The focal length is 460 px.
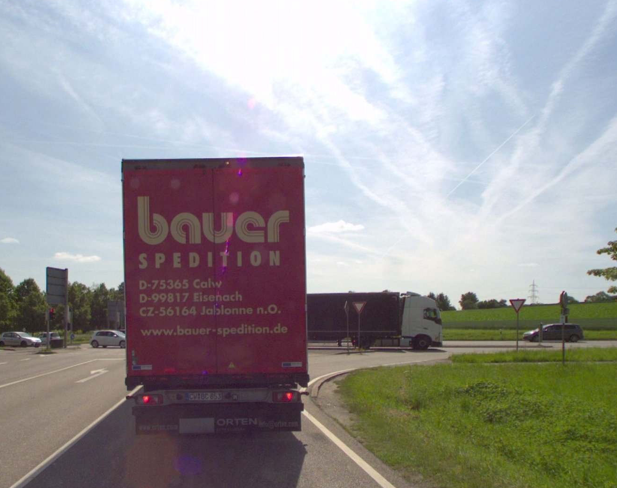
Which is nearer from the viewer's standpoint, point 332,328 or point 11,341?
point 332,328

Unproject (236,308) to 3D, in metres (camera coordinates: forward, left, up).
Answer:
(6.49, 1.08, -0.90)

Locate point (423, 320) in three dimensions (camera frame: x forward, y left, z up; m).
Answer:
(33.12, -7.43, -5.29)

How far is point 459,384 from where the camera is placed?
12.2 meters

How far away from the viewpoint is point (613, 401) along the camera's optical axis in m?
10.3

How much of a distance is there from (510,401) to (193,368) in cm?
710

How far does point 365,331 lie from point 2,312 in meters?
62.8

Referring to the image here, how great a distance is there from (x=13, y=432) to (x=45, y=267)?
30.3 m

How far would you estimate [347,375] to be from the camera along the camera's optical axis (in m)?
15.1

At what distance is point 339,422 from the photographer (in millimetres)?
7363

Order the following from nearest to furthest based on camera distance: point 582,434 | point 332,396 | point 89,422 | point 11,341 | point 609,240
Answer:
point 89,422
point 582,434
point 332,396
point 609,240
point 11,341

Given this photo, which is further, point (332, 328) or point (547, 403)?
point (332, 328)

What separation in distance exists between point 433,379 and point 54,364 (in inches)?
617

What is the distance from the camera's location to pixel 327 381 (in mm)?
13405

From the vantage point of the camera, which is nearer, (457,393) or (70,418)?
(70,418)

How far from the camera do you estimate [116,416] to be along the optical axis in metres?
7.20

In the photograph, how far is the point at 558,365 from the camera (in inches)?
763

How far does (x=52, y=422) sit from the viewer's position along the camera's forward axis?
6520 millimetres

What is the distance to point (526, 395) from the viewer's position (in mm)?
10317

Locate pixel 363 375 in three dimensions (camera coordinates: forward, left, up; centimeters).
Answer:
(1528, -170, -431)

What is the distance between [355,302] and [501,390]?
62.6ft

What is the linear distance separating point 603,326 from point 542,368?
4533 centimetres

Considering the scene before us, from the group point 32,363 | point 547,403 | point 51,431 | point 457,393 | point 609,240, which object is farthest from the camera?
point 32,363
